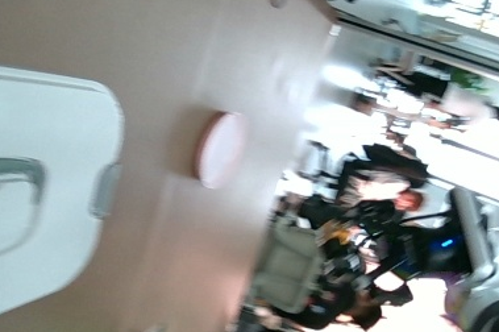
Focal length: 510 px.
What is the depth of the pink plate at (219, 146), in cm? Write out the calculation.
True size ≈ 17.9 cm
Opposite edges: (205, 187), (233, 113)
Apparent size = √((233 − 205)² + (187 − 113)²) = 79 px
Depth = focal length × true size ÷ apparent size = 510 × 17.9 ÷ 79 = 115.6 cm
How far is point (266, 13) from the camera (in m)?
1.142
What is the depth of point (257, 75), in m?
1.230
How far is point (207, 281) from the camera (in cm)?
146.9
